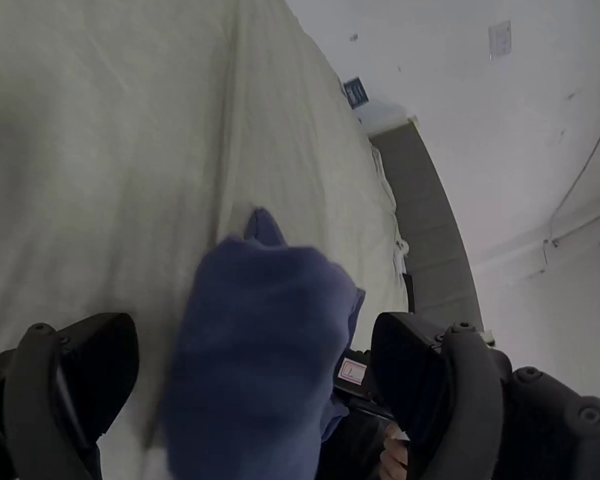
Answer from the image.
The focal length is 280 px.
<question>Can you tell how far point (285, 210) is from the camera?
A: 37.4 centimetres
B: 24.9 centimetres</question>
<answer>B: 24.9 centimetres</answer>
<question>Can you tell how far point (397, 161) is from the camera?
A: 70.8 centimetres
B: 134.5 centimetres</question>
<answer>B: 134.5 centimetres</answer>
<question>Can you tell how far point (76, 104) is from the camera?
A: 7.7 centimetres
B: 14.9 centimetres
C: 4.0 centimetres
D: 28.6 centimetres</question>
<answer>A: 7.7 centimetres</answer>
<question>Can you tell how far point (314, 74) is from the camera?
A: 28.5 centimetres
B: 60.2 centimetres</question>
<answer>B: 60.2 centimetres</answer>
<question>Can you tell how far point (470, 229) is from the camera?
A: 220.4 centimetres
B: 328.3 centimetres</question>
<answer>B: 328.3 centimetres</answer>
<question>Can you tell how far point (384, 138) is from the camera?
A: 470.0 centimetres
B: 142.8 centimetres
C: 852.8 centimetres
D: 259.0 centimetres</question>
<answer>B: 142.8 centimetres</answer>
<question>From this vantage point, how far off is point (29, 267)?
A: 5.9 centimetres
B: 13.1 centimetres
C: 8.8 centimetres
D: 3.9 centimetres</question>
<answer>A: 5.9 centimetres</answer>
